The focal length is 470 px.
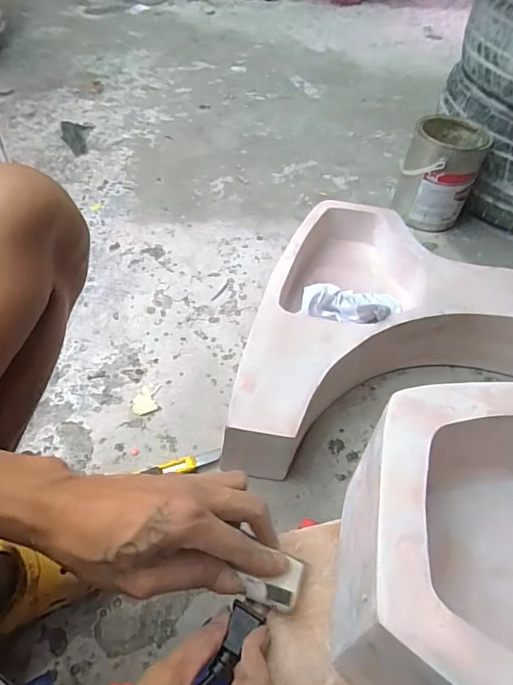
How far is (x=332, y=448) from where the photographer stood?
0.739m

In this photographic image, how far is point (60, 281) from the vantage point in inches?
15.91

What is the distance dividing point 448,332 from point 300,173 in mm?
738

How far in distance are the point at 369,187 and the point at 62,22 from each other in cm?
175.7

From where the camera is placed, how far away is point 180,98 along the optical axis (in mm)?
1586

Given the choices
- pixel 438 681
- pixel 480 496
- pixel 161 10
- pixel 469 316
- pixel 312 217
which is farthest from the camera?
pixel 161 10

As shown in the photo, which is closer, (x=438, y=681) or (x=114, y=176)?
(x=438, y=681)

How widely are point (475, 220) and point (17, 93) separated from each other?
59.12 inches

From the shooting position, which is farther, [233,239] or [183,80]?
[183,80]

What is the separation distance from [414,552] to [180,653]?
157mm

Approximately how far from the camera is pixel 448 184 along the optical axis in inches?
41.38

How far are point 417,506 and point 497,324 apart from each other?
585 mm

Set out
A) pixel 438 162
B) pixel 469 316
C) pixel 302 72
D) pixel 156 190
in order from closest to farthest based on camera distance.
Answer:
pixel 469 316, pixel 438 162, pixel 156 190, pixel 302 72

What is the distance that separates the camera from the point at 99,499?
293 mm

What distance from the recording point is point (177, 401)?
767 millimetres

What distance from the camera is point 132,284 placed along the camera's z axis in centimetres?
94.0

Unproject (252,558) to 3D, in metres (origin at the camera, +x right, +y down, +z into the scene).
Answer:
(-0.003, 0.143, 0.312)

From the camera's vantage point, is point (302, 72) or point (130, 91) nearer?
point (130, 91)

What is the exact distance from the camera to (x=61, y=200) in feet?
1.276

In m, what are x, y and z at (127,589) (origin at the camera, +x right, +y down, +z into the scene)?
(-0.077, 0.148, 0.281)

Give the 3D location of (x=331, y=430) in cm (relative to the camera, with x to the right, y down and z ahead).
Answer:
(11.9, 14.0, 74.6)

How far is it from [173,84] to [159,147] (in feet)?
1.555

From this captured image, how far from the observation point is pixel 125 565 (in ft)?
0.921
